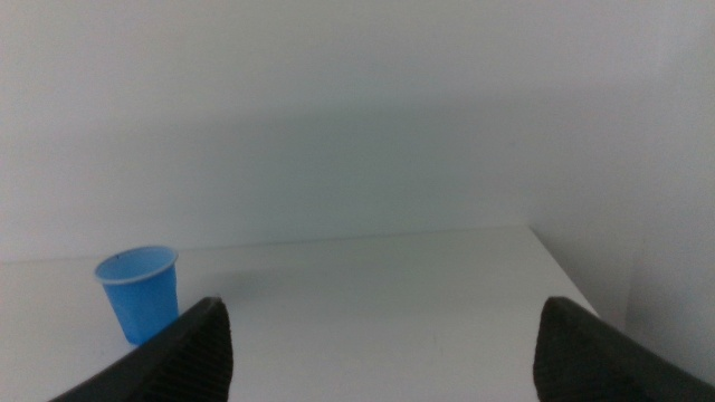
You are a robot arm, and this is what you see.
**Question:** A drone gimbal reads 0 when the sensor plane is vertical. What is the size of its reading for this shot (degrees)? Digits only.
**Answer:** 19

